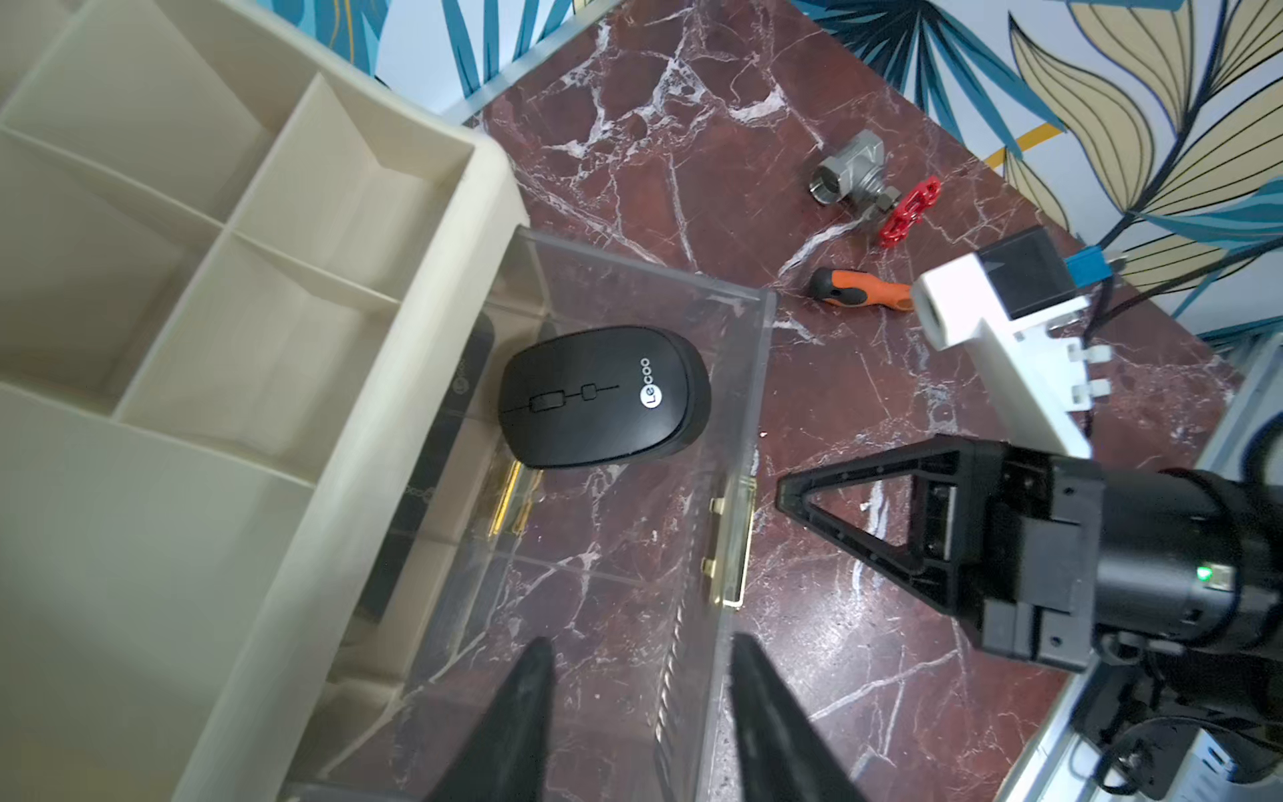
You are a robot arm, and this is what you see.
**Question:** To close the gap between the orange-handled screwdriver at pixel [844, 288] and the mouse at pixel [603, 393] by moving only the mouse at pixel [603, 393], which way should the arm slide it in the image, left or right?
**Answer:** right

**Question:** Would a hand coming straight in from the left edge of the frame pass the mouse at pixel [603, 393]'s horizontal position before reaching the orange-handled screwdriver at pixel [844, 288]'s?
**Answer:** yes

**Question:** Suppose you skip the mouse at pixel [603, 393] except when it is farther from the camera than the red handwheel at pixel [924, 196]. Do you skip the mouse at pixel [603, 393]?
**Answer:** yes

